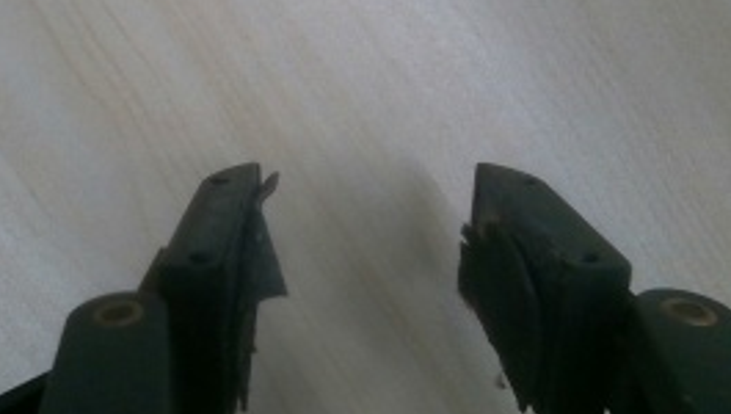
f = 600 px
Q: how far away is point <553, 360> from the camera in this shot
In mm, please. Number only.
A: 72
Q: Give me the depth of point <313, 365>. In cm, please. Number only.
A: 12.9
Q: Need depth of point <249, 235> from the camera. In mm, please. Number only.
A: 82
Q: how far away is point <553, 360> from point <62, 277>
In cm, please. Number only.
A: 9.8
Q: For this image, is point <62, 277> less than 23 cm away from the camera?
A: Yes.
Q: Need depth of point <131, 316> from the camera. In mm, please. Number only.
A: 64
